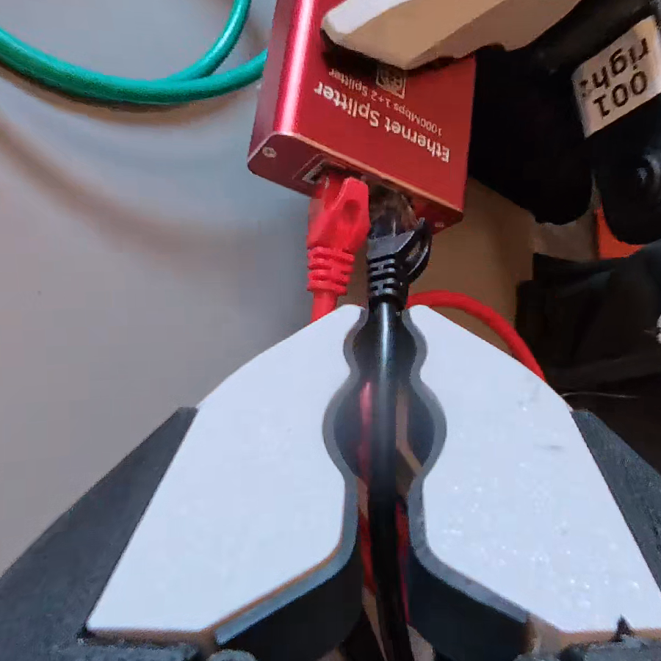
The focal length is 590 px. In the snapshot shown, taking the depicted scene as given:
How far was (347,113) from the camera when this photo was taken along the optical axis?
14.7cm

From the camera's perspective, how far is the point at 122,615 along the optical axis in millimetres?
66

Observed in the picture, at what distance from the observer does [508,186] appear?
33.6 cm

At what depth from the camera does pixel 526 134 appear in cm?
32.9

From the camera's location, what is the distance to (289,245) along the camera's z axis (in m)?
0.240

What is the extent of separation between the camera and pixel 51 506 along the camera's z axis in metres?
0.172

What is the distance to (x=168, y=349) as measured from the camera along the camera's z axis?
7.90 inches

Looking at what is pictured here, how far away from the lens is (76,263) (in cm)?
18.9

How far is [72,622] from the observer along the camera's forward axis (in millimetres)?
66
